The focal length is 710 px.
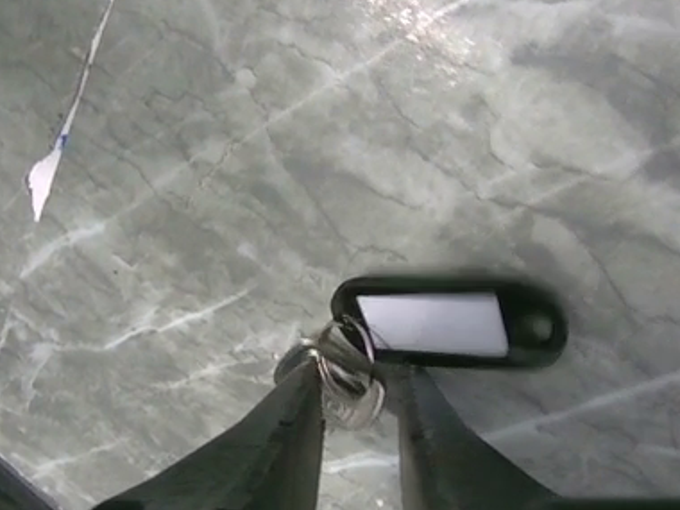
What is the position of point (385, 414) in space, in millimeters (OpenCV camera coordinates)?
(10, 35, 155)

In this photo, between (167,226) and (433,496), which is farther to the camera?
(167,226)

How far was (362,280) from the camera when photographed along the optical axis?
5.68 inches

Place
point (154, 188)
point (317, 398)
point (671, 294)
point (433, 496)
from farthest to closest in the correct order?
point (154, 188)
point (317, 398)
point (671, 294)
point (433, 496)

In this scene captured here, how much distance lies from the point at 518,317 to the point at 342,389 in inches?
1.66

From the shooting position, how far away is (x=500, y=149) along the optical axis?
0.121m

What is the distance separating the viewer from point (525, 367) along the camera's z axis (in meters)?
0.133

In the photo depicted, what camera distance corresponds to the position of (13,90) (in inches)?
6.63

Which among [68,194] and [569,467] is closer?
[569,467]

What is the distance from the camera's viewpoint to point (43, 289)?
0.634 ft

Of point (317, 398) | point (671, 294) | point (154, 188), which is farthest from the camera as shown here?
point (154, 188)

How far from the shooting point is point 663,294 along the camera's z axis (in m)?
0.118

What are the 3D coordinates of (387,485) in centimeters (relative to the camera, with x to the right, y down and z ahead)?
(1.1, 5.5, 16.6)

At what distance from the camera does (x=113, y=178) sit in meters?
0.165

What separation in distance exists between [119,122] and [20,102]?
0.095 ft

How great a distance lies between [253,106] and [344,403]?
6.5 centimetres

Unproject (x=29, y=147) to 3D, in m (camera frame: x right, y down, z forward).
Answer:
(-0.074, -0.025, 0.173)

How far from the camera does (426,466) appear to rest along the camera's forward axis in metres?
0.088

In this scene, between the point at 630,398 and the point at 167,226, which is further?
the point at 167,226

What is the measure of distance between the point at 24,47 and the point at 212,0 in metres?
0.053

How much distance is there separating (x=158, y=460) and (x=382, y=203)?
113 millimetres

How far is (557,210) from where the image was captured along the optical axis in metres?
0.121
